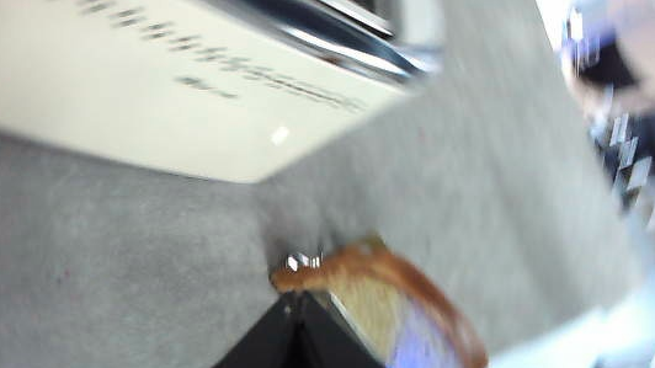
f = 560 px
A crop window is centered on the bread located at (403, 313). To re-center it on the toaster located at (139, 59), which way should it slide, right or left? left
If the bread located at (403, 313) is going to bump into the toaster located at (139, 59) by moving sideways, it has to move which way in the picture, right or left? left
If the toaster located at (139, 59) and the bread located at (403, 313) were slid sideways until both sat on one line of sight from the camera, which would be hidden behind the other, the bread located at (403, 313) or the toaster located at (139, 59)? the bread
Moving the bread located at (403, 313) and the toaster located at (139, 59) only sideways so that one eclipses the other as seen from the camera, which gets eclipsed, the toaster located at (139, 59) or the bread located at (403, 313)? the bread
